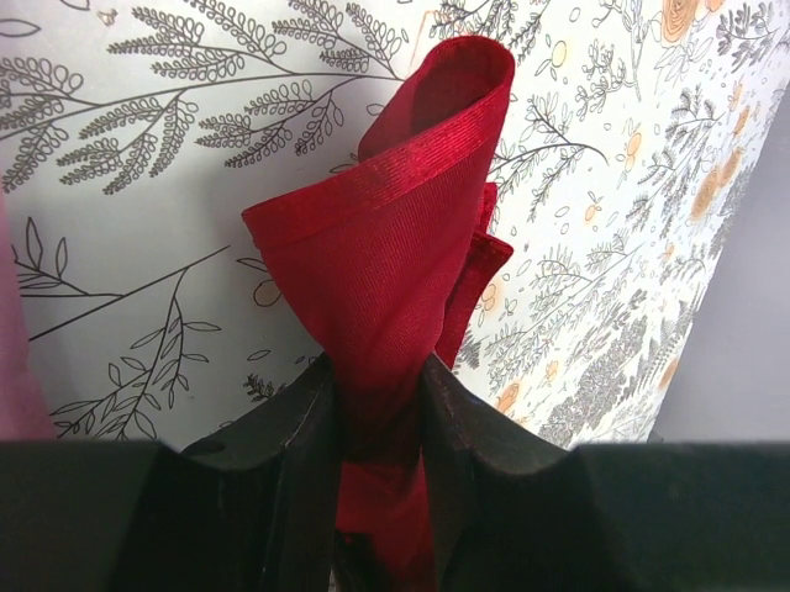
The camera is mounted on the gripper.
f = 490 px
Looking at the image, how far left or right of the fingertips is the cloth near (22, 410) (cm)? Roughly is fine. -> left by 7
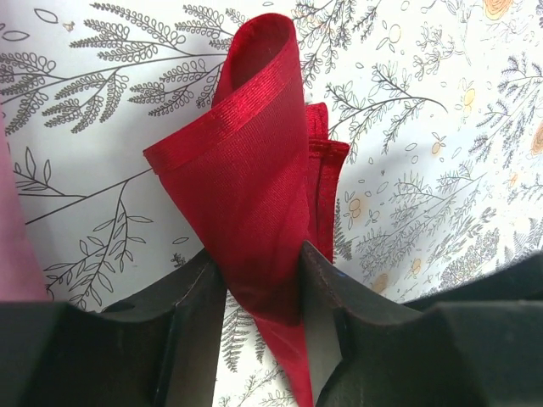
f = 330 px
Looking at the image, how far left or right of the fingertips is the larger pink cloth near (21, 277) (cm)? Roughly is fine. -> left by 8
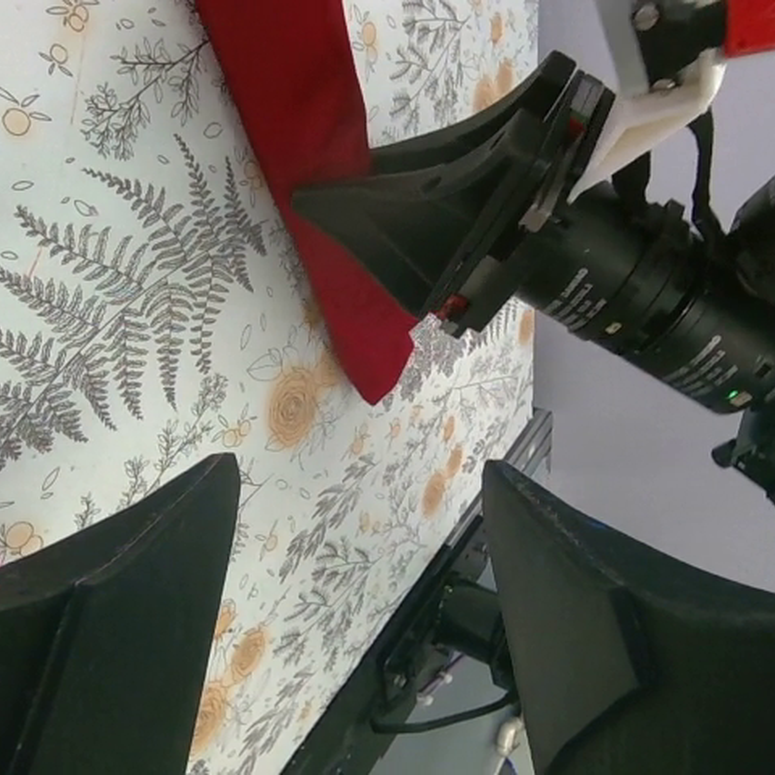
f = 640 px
Looking at the image, how far left or right of the fingertips is the red napkin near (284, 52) (cm)? Roughly is fine. -> left by 3
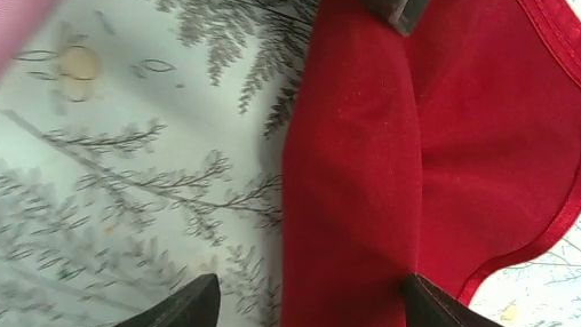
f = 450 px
Looking at the image, how far left or right of the fingertips is the red napkin near (445, 148) (cm)? Roughly is fine. -> right by 6
